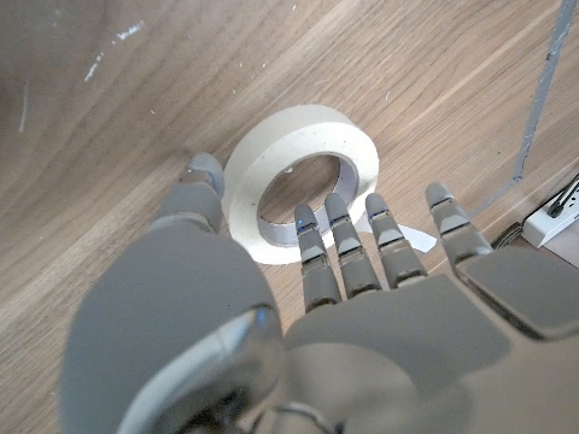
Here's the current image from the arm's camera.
Q: ok so the cream masking tape roll at 303,181 and the point at 436,258, which one is further away from the camera in this shot
A: point at 436,258
Q: ok so the point at 110,92 and the point at 417,56, which one is further away from the camera in this shot
A: point at 417,56
Q: ok so the point at 68,279 and the point at 528,152, which one is further away from the camera in this shot
A: point at 528,152
Q: depth from camera for the point at 446,70
In mm, please.
A: 199
Q: The point at 369,171 — depth? In mm, please.
A: 198
Q: Please determine how far apart the cream masking tape roll at 303,181 and the point at 417,56 are. In mm, please.
A: 114
